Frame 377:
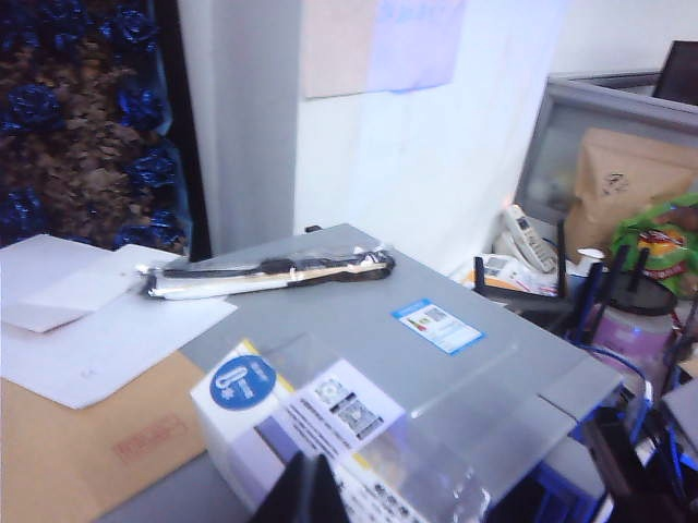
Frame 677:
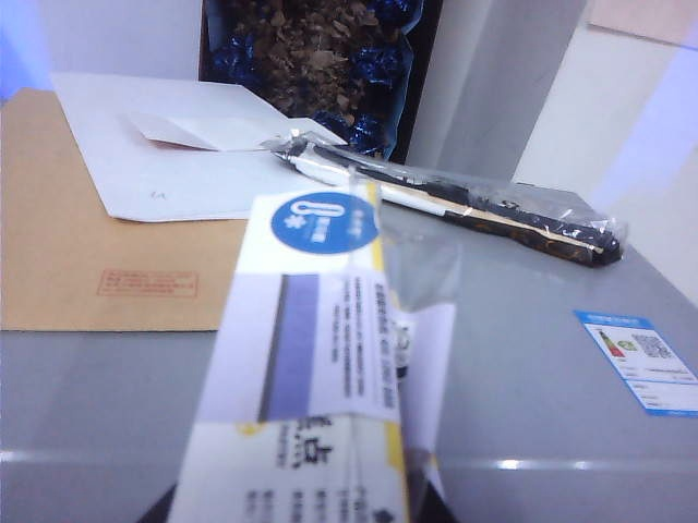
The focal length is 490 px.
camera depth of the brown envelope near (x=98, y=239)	21.0 cm
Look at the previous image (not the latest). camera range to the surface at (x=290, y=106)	58.7 cm
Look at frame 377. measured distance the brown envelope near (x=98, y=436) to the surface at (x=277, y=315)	14.9 cm
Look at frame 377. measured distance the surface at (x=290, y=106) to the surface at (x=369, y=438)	46.9 cm
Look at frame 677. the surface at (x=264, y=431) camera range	7.9 cm
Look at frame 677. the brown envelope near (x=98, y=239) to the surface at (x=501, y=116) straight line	45.0 cm
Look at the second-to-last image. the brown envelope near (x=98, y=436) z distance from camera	26.9 cm
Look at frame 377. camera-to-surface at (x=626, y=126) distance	102.3 cm
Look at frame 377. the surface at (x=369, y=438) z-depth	20.5 cm
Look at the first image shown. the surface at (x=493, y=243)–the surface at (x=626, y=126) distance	35.5 cm
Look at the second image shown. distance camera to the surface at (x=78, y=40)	54.0 cm
